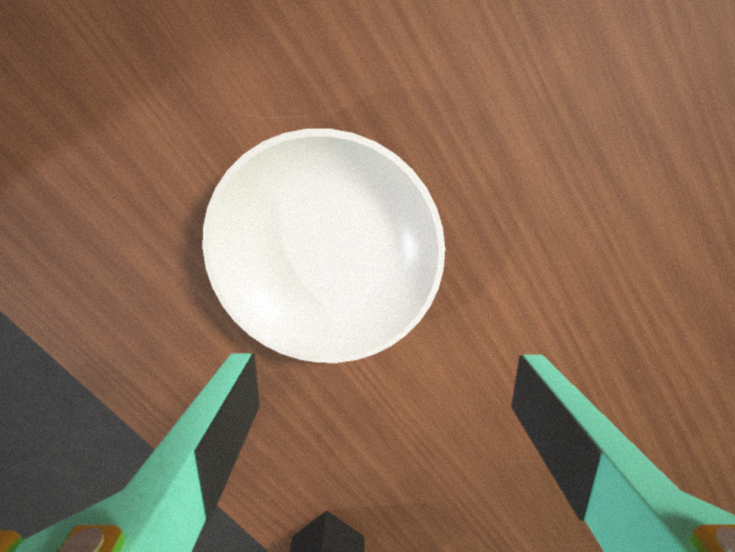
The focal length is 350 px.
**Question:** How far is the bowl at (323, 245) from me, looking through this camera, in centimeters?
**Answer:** 19.1 centimeters.

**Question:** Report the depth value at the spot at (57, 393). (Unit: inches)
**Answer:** 41.2 inches.

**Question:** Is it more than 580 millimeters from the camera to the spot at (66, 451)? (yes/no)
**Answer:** Yes.

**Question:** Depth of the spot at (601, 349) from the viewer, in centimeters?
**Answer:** 21.5 centimeters.

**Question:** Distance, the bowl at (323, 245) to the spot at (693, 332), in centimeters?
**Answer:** 22.7 centimeters.

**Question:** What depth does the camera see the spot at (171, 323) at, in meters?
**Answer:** 0.212 meters.

